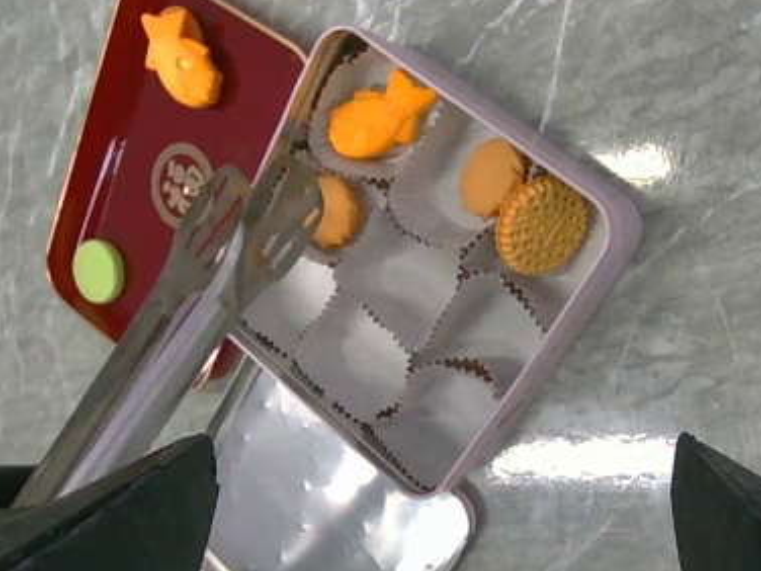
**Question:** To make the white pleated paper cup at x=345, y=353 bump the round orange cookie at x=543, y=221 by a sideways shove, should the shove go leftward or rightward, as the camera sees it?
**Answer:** rightward

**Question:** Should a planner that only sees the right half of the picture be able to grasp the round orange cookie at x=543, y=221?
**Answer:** yes

